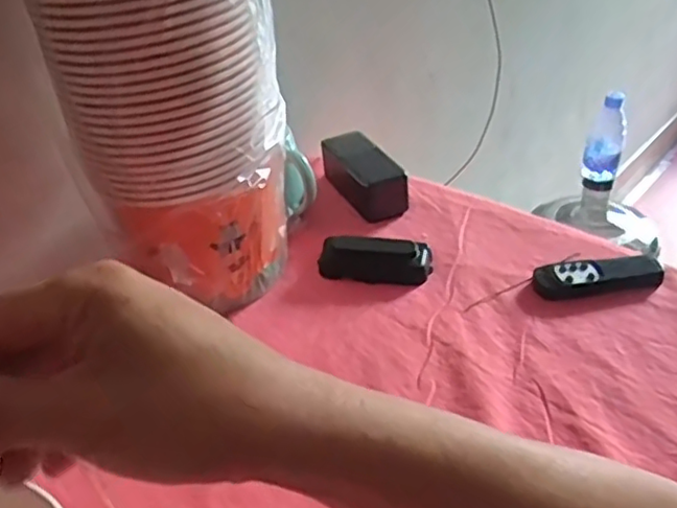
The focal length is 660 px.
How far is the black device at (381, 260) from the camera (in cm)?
64.2
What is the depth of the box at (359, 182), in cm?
75.8
